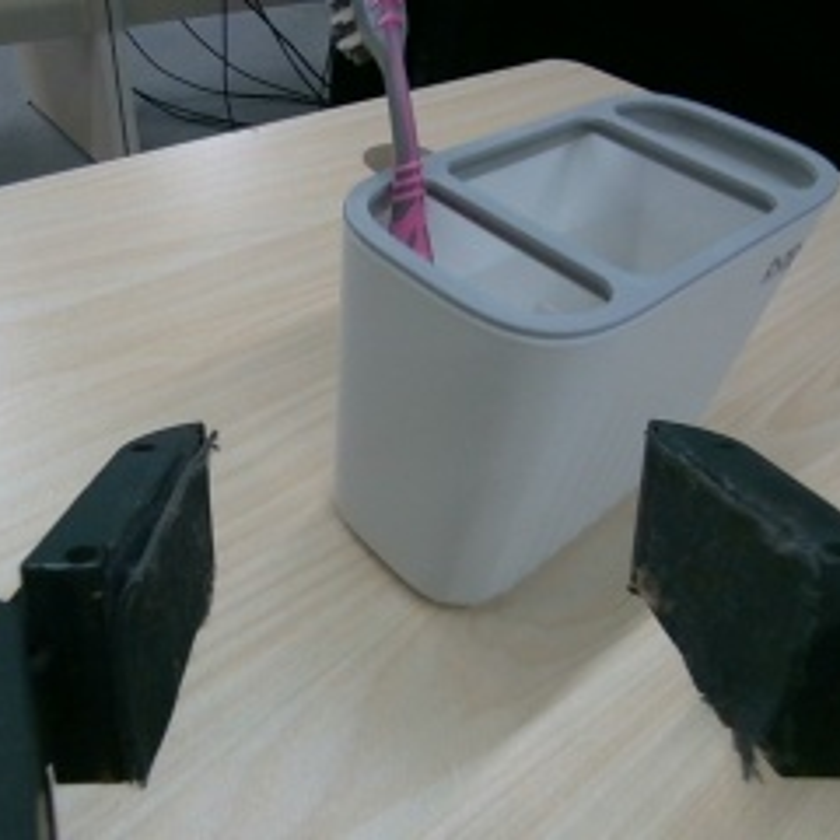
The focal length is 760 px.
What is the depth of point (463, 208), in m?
0.20
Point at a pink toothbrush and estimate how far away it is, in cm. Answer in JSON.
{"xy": [407, 148], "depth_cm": 18.7}
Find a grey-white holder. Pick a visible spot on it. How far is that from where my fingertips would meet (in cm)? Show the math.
Where the fingertips would meet: at (432, 470), depth ~ 11.4 cm
Grey-white holder: at (554, 369), depth ~ 16.3 cm
Forward = object depth - fingertip depth = 16.3 - 11.4 = 4.9 cm
Right of the fingertips ~ 3.1 cm
Down from the fingertips ~ -1.8 cm
Total distance = sqrt(forward**2 + right**2 + down**2) = sqrt(4.9**2 + 3.1**2 + (-1.8)**2) = 6.1 cm
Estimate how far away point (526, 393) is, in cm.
16.8
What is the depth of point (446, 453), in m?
0.19
